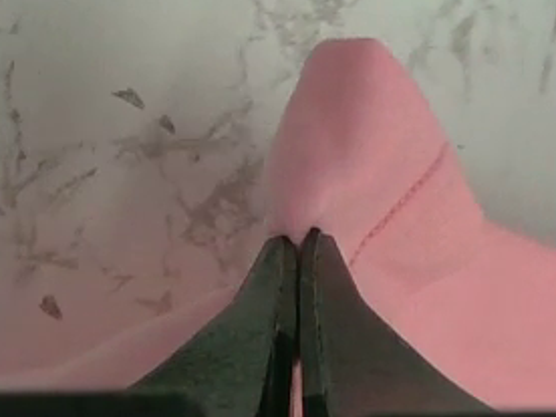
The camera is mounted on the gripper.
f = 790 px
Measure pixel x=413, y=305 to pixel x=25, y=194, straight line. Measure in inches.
6.1

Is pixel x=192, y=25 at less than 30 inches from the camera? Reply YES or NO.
YES.

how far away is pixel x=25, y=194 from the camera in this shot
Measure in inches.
12.2

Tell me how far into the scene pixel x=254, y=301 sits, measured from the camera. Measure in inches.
4.3

